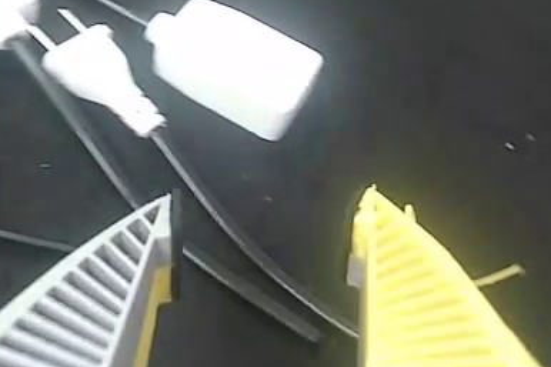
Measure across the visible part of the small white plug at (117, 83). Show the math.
Real span ≈ 4.0 cm
Edge pixels: (65, 40), (163, 121)
Span in the image = √((163 − 65)² + (121 − 40)²) = 127 px
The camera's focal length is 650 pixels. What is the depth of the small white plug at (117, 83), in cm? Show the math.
Distance from the camera = focal length × real span / span in the image = 650 × 4.0 / 127 = 20.5 cm
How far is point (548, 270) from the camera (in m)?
0.216
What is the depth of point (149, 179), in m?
0.201
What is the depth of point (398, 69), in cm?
24.6
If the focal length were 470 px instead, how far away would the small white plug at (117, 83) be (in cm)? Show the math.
Distance from the camera = focal length × real span / span in the image = 470 × 4.0 / 127 = 14.8 cm
